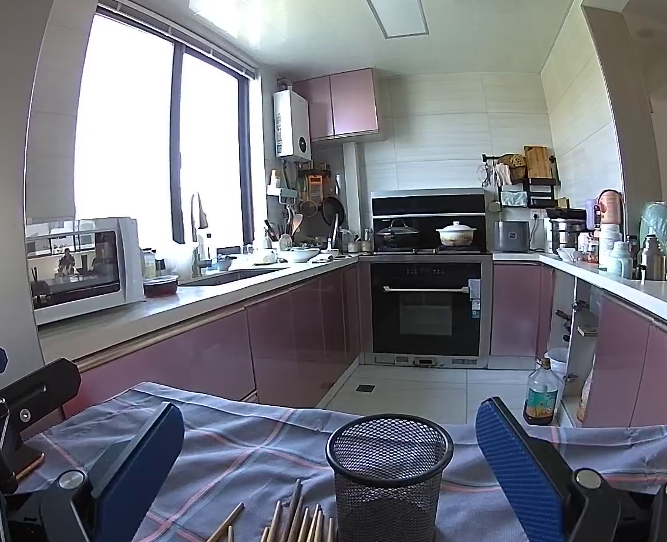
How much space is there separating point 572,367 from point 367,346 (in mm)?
1457

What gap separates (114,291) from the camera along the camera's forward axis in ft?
2.786

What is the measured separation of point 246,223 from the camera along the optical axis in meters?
2.513

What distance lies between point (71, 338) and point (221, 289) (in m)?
0.601

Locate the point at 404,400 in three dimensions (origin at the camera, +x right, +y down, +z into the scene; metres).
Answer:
(0.418, 0.746, 1.969)

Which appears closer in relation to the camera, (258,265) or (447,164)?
(258,265)

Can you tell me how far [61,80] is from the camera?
929 mm

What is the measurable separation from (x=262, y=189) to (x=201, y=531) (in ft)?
7.855

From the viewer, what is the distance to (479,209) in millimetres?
2586

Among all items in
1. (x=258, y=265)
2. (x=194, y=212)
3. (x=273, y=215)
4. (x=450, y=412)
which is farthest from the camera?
(x=273, y=215)

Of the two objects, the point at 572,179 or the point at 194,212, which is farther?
the point at 572,179

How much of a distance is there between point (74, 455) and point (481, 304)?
2321 millimetres

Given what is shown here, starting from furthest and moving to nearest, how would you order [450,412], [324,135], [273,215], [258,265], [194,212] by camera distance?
1. [324,135]
2. [273,215]
3. [258,265]
4. [450,412]
5. [194,212]

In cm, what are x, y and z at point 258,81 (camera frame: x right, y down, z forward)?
(-54.0, -141.1, 236.4)

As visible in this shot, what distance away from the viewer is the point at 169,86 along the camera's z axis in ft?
5.559

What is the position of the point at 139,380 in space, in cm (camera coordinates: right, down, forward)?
(-45.1, 24.4, 72.1)

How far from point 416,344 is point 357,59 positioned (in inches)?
85.85

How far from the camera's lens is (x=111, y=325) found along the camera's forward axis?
0.702 meters

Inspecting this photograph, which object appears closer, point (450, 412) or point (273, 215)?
point (450, 412)

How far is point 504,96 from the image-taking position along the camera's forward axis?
2487 millimetres

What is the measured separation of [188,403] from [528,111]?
10.078 feet

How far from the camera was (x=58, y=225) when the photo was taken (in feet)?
2.276

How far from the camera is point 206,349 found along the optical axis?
974mm
